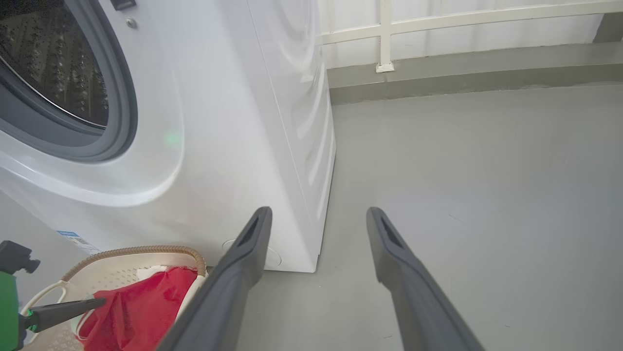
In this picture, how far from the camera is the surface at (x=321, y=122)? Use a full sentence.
Measured from the camera, the surface at (x=321, y=122) is 18.7in away.
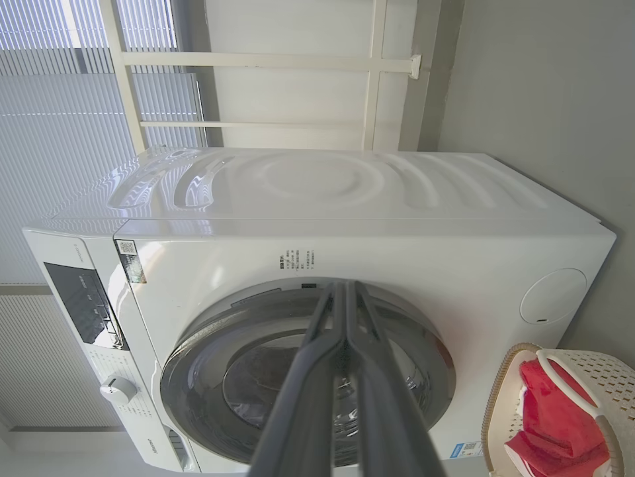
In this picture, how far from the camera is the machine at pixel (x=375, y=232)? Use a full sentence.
Measured from the camera, the machine at pixel (x=375, y=232) is 15.7in away.
